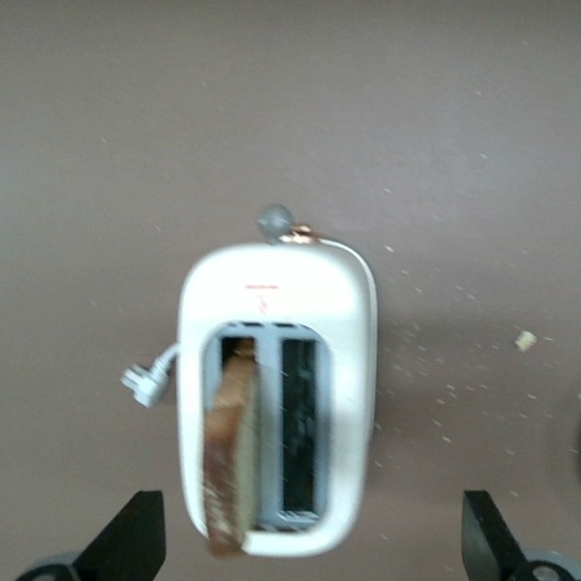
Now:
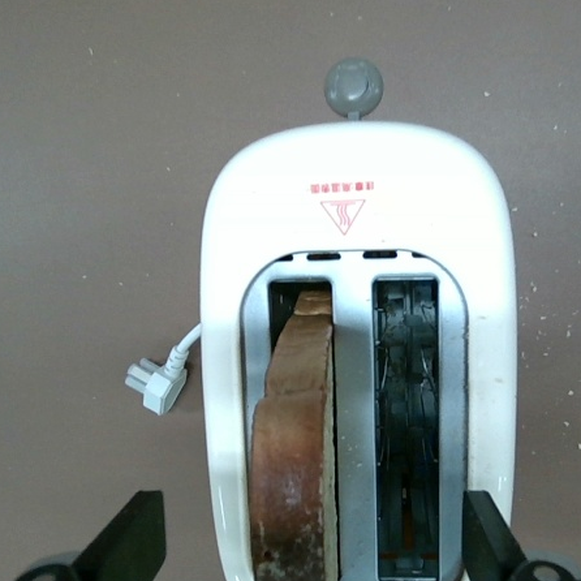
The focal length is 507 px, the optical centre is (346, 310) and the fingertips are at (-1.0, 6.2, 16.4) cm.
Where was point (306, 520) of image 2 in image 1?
[226, 469]
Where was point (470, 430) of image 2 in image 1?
[335, 428]
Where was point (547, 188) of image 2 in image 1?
[428, 259]
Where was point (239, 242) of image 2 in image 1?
[203, 313]
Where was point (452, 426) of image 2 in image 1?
[324, 425]
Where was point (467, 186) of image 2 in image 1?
[335, 289]
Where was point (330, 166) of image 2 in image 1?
[257, 274]
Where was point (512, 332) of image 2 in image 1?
[362, 373]
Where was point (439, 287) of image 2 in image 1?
[319, 345]
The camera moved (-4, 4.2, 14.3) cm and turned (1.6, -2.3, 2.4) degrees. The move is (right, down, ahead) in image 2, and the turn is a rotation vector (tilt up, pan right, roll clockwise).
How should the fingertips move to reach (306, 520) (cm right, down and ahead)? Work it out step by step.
Same point in image 1: (226, 469)
Lens distortion: small
With the camera's turn undone = (226, 469) rotated by (-1.6, 2.3, -2.4) degrees = (253, 488)
Parallax in x = 253 − 306 = -53 px
Pixels from centre = 253 − 346 = -93 px
Depth = (focal length × move right − pixels from centre × move ahead) / parallax = (507 × (-4) − (-93) × 14.3) / (-53) = (-2028 − (-1329.9)) / (-53) = -698.1 / (-53) = 13.2 cm
Right of the camera = (x − centre x) × depth / focal length = (306 − 346) × 13.2 / 507 = -1.0 cm
Down from the camera = (y − centre y) × depth / focal length = (520 − 310) × 13.2 / 507 = 5.5 cm
Offset = (right, down, depth) − fingertips = (-1.0, 5.5, 13.2) − (-1.0, 6.2, 16.4) = (0.0, -0.7, -3.2) cm
Would the fingertips close on that exact spot? maybe
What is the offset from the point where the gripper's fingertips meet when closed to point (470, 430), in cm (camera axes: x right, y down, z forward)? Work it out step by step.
Same point in image 1: (335, 428)
Lens distortion: small
With the camera's turn undone = (335, 428) rotated by (-1.6, 2.3, -2.4) degrees = (361, 443)
Parallax in x = 361 − 470 = -109 px
Pixels from centre = 361 − 346 = 15 px
Depth = (focal length × move right − pixels from centre × move ahead) / parallax = (507 × (-4) − 15 × 14.3) / (-109) = (-2028 − 214.5) / (-109) = -2242.5 / (-109) = 20.6 cm
Right of the camera = (x − centre x) × depth / focal length = (470 − 346) × 20.6 / 507 = 5.0 cm
Down from the camera = (y − centre y) × depth / focal length = (430 − 310) × 20.6 / 507 = 4.9 cm
Offset = (right, down, depth) − fingertips = (5.0, 4.9, 20.6) − (-1.0, 6.2, 16.4) = (6.0, -1.3, 4.2) cm
Would the fingertips close on that exact spot? no
